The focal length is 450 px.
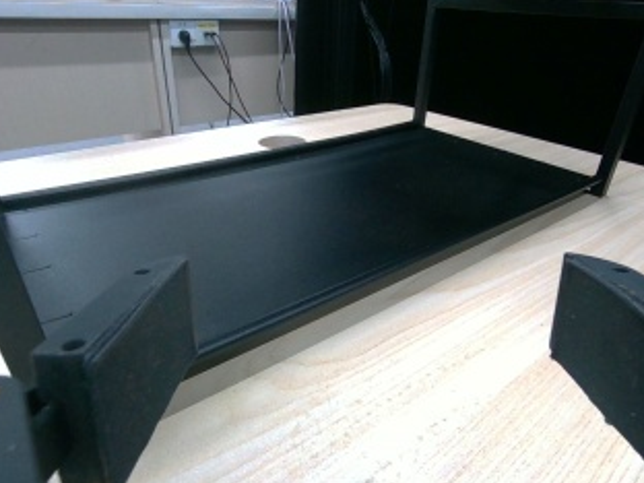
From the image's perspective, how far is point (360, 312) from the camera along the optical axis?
0.18 m

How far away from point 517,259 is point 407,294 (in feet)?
0.23

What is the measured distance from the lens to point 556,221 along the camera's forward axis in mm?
265

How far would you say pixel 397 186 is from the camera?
0.956ft

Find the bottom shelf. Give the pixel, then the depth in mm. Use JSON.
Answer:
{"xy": [314, 217], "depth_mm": 247}

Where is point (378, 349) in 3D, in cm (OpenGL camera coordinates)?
(2.1, -3.9, -16.1)

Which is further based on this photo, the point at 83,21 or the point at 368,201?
the point at 83,21

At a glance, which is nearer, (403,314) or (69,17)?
(403,314)

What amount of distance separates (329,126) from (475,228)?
0.26 meters

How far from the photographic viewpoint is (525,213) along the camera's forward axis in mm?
250

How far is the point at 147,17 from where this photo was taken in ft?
4.32

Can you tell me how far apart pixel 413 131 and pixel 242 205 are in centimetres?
22.3

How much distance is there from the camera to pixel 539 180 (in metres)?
0.31

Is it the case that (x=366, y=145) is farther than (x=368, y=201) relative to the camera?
Yes

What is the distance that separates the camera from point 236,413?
0.442ft

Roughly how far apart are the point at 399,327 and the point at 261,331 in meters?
0.05

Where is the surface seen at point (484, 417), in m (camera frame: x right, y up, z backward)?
(0.050, -0.054, -0.134)

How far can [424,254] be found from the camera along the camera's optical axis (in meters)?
0.20
